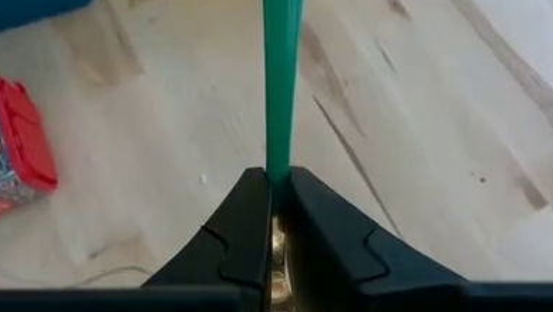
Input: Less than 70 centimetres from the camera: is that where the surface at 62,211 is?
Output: yep
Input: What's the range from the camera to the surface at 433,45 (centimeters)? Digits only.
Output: 31.0
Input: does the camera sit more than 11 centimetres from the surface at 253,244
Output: nope
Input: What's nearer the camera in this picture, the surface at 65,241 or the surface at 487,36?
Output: surface at 65,241
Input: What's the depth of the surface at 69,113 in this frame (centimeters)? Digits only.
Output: 28.8
